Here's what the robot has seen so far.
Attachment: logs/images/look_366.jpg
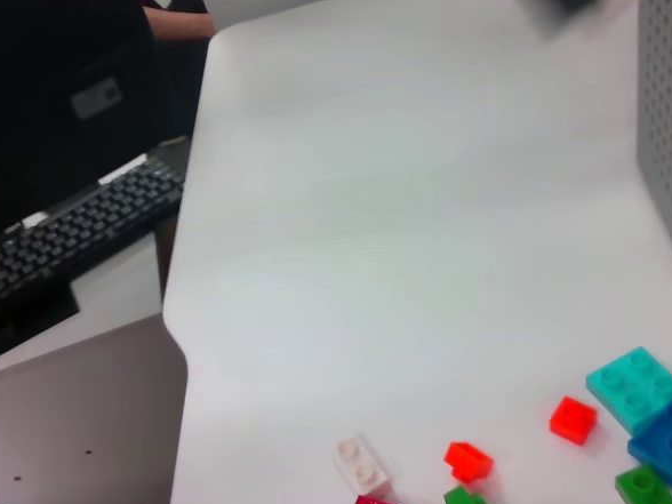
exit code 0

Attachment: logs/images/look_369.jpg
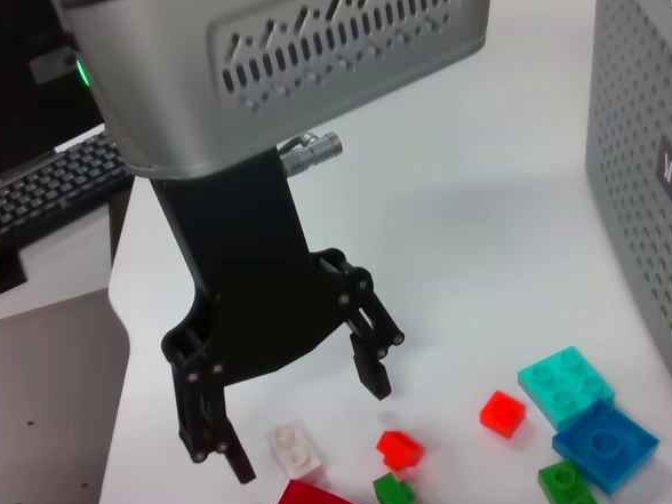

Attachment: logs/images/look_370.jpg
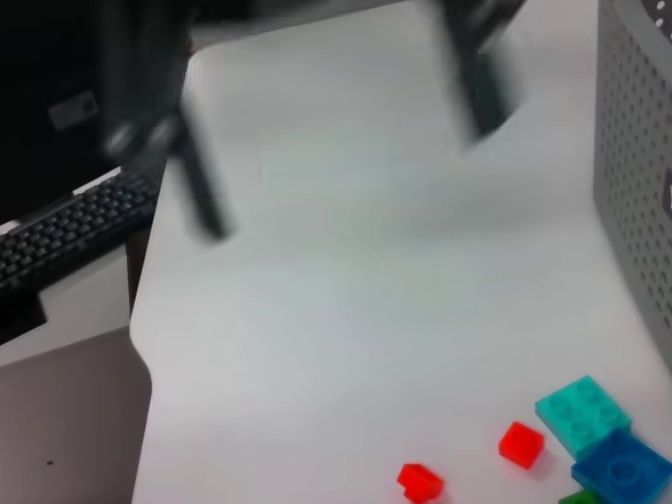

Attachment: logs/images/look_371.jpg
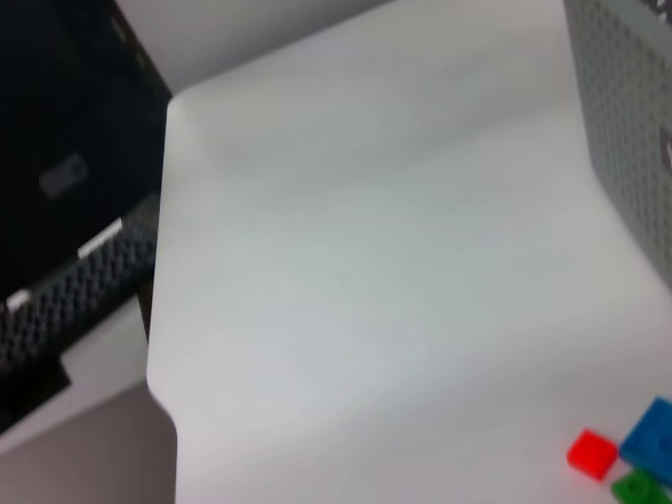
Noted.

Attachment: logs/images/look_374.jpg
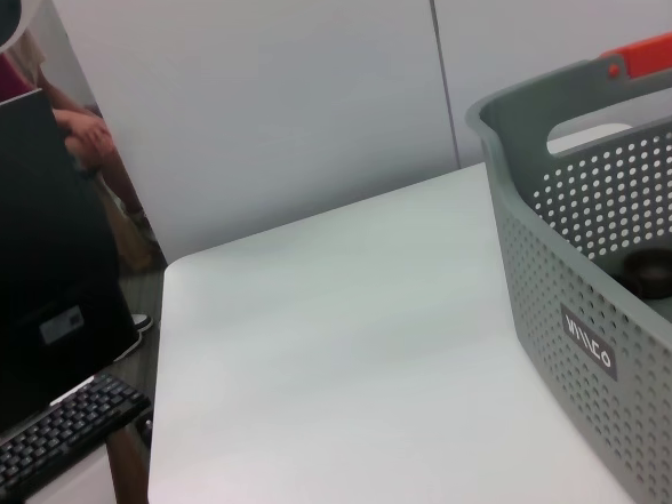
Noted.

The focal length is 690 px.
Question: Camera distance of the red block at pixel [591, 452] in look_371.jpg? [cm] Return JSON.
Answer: {"answer_cm": 30}

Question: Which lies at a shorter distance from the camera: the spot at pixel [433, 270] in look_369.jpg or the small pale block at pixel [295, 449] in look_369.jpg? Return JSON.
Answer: {"answer": "small pale block at pixel [295, 449] in look_369.jpg"}

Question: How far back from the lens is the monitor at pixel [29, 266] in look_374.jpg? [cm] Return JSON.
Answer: {"answer_cm": 78}

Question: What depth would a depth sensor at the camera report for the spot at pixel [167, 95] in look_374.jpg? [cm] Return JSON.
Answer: {"answer_cm": 78}

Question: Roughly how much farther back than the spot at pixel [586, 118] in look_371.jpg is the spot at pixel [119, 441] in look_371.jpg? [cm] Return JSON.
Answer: {"answer_cm": 38}

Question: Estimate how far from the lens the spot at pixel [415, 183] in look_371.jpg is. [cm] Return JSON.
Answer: {"answer_cm": 48}

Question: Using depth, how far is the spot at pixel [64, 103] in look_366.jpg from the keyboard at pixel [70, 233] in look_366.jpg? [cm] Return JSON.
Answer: {"answer_cm": 20}

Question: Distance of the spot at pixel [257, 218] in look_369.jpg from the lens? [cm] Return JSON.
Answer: {"answer_cm": 22}

